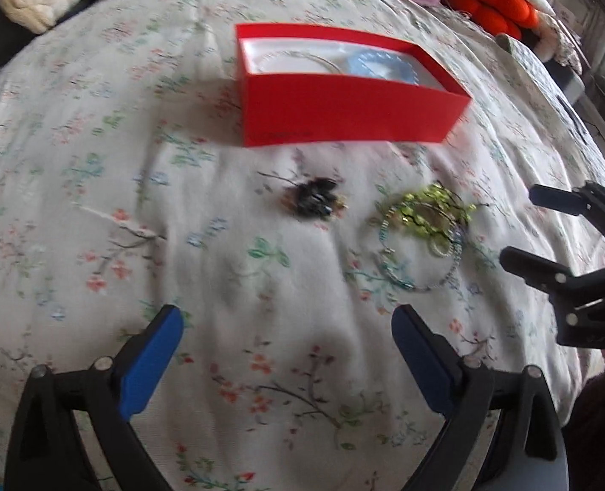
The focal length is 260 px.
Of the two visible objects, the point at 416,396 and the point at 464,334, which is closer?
the point at 416,396

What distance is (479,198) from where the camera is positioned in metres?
0.18

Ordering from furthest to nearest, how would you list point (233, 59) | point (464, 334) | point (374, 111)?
point (233, 59), point (374, 111), point (464, 334)

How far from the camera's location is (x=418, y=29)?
0.29 m

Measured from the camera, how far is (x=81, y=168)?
0.13 m

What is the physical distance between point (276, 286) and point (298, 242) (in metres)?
0.03

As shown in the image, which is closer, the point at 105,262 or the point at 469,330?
the point at 105,262

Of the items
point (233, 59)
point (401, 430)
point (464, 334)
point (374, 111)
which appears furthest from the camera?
point (233, 59)

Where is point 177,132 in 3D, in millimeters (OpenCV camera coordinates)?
(-84, -77, 151)

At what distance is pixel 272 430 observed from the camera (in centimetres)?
10.0

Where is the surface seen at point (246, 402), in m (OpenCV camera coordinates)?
(-0.024, 0.073, 0.103)

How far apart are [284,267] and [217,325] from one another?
0.04 meters

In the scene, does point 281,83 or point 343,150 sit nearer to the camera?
point 281,83

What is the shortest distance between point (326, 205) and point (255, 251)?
47 mm

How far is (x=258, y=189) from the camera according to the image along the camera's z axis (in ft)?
0.49

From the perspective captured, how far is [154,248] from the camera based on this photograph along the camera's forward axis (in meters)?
0.12

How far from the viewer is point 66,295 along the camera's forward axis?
100 millimetres

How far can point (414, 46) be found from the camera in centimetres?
18.5

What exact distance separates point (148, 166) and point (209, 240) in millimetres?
66

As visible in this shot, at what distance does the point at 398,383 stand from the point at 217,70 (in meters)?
0.27

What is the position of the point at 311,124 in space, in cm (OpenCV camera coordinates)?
(0.6, -7.8, 15.6)

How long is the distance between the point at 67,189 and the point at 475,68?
1.895 feet

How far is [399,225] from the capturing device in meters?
0.16
